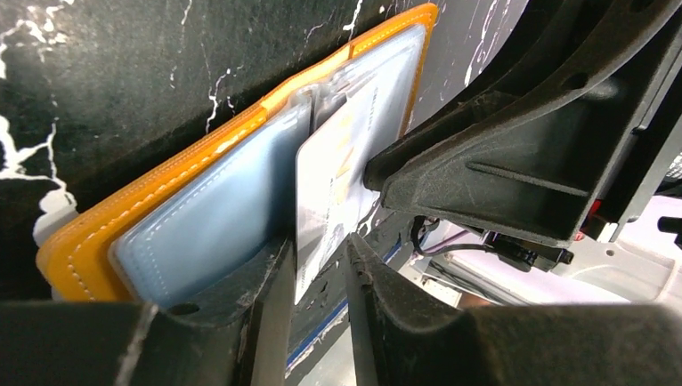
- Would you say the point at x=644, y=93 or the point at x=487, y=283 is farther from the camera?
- the point at x=487, y=283
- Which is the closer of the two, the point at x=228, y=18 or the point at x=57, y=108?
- the point at x=57, y=108
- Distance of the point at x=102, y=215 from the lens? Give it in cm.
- 7.1cm
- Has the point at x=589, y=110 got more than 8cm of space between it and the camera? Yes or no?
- yes
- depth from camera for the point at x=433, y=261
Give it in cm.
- 83.1cm
